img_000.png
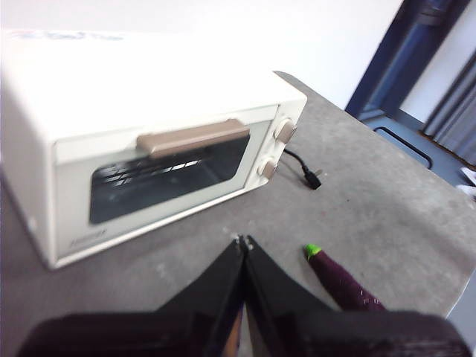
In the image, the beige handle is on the left.
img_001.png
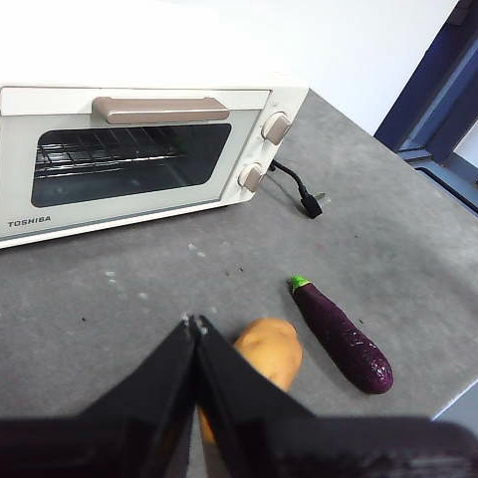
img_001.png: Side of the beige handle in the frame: left.
